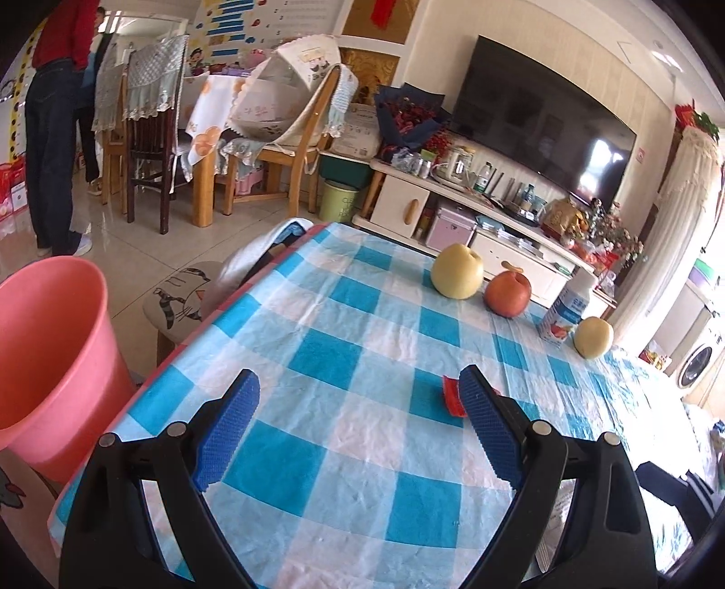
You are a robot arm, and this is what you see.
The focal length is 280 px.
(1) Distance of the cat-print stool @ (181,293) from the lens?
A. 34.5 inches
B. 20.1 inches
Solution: B.
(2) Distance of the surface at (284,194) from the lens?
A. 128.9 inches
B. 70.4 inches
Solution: B.
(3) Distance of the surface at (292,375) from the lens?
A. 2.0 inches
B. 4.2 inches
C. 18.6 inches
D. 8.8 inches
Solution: D.
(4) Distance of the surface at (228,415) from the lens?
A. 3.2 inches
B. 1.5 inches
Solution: A.
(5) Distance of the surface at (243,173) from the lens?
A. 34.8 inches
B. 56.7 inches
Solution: B.
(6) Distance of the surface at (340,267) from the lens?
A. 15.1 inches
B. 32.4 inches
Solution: A.
